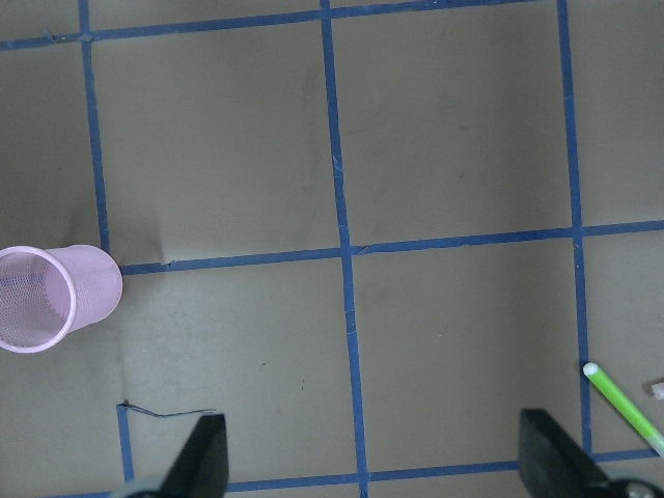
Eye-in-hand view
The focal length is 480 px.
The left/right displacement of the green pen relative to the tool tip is 25.1 centimeters to the right.
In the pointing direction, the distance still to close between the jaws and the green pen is 32.0 centimeters.
